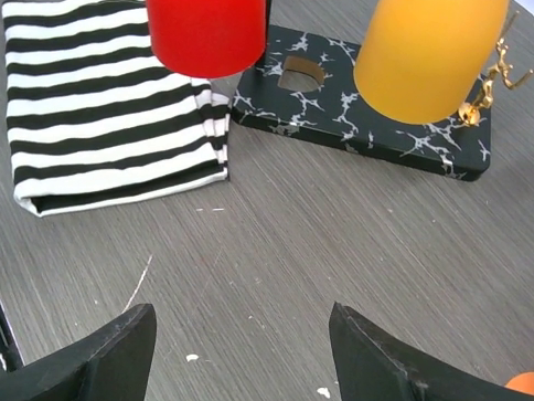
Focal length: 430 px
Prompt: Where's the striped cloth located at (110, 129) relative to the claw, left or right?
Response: left

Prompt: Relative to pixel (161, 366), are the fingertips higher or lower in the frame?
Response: higher

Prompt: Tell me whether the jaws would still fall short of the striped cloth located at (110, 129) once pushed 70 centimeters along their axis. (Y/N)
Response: N

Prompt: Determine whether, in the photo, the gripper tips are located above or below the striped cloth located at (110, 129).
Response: below

